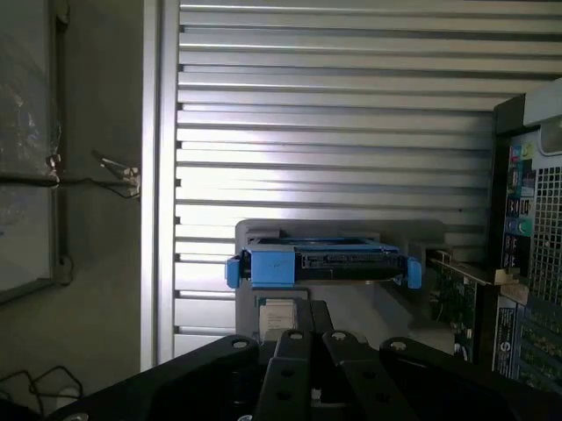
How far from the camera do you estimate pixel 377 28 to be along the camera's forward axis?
1.148 ft

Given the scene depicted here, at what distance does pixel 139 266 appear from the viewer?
1.20 meters

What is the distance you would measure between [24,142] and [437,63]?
1.14 meters

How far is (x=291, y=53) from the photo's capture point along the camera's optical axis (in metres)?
0.35

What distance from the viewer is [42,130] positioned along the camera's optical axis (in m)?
1.05

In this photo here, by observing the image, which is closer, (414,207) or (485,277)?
(485,277)

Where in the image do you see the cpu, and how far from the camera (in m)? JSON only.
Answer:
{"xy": [277, 311], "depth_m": 0.349}

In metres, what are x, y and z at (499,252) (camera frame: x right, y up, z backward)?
(0.219, -0.038, -0.343)

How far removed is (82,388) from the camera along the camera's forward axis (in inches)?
48.72

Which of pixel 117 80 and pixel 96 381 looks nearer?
pixel 117 80

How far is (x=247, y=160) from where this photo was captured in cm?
36.2

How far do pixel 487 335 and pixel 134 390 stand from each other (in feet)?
1.22

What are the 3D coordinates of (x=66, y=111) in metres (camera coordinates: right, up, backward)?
(-0.717, 0.345, -1.147)

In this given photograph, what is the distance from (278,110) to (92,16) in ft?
3.73

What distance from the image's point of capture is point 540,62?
34.7 cm

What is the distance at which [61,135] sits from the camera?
1148 mm

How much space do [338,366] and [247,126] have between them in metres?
0.30

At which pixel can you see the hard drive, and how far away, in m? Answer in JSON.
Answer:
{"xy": [321, 263], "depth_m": 0.211}

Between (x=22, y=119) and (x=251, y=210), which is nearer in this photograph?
(x=251, y=210)
